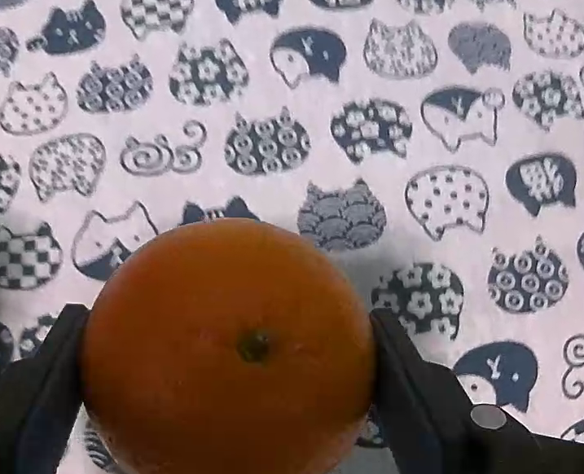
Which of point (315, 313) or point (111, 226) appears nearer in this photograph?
point (315, 313)

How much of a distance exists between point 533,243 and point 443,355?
0.070 m

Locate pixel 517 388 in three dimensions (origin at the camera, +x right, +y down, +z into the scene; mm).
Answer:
(98, 66, 195)

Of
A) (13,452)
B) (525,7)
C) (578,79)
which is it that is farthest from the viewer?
(525,7)

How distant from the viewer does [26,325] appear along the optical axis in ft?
0.668

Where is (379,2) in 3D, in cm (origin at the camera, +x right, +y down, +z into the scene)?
(5.3, -13.0, 25.9)

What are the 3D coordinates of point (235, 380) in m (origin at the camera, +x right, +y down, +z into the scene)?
(-0.010, 0.027, 0.090)

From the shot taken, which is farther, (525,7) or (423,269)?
(525,7)

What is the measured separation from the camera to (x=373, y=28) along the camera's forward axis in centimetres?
25.5

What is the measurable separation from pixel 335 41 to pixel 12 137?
0.182 meters

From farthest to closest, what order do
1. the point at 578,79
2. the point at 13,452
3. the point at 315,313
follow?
the point at 578,79 → the point at 315,313 → the point at 13,452

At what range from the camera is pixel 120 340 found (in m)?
0.094

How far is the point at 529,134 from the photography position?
239 millimetres

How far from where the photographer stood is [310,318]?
0.328 ft

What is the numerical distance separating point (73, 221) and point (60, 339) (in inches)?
5.53

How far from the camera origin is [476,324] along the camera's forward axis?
0.208m

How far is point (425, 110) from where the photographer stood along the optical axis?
24.8 centimetres

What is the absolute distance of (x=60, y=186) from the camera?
22.9cm

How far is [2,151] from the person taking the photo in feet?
0.765

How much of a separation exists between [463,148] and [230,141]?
0.383ft

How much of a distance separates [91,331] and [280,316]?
40 mm

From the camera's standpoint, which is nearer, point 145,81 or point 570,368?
point 570,368

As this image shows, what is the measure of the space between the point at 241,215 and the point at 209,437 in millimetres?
148
